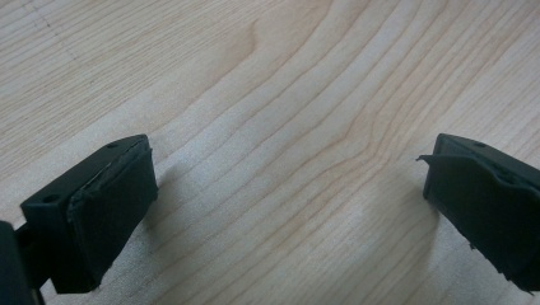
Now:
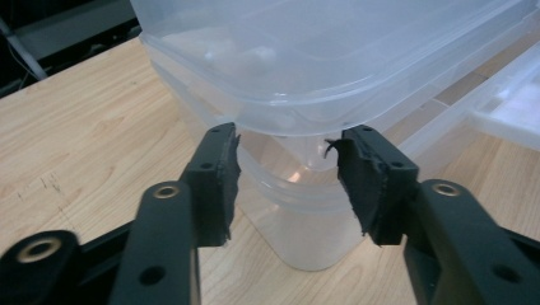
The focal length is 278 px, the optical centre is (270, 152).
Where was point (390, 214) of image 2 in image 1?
on the gripper
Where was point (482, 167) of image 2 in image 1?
out of view
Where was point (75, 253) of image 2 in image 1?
on the gripper
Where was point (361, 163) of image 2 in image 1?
on the gripper
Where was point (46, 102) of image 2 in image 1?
out of view
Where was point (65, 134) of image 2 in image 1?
out of view
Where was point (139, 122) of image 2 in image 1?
out of view
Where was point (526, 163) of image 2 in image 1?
out of view
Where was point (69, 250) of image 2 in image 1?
on the gripper
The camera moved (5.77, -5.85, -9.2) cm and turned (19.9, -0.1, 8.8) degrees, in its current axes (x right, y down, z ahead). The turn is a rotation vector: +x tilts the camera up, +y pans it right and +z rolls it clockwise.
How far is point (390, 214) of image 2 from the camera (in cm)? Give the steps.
In image 1: it moves with the camera, so can't triangulate
Estimated depth ~ 7.9 cm
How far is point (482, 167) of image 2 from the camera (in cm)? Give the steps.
In image 1: out of view, so can't triangulate
Estimated depth ~ 23.4 cm
